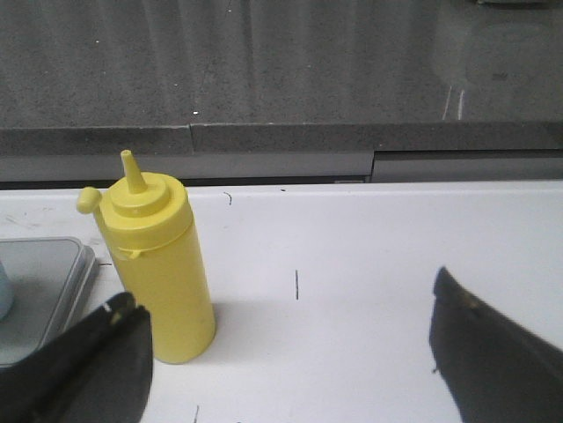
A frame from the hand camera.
- lateral correction for the bottle at x=143, y=216: Left.
- the bottle at x=143, y=216 observed depth: 0.280 metres.
